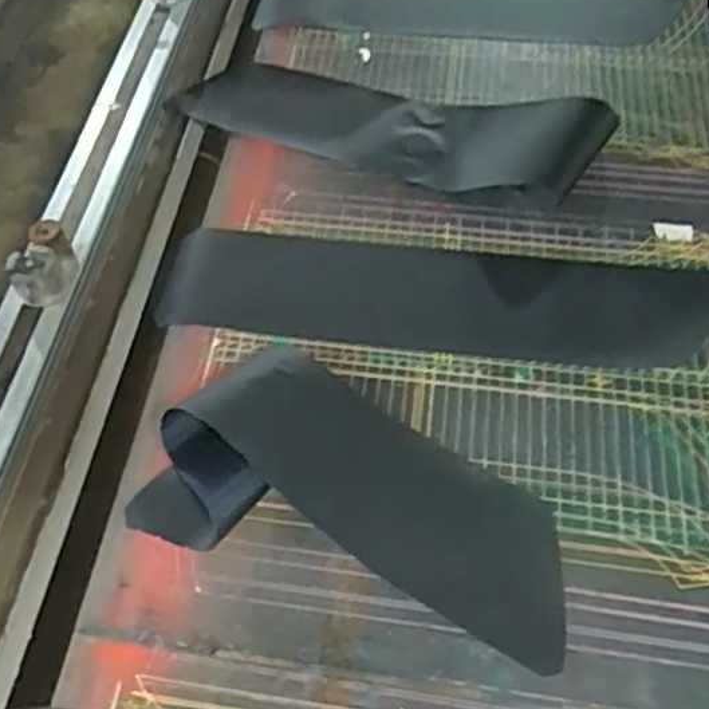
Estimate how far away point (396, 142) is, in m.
0.67
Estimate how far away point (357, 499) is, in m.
0.49
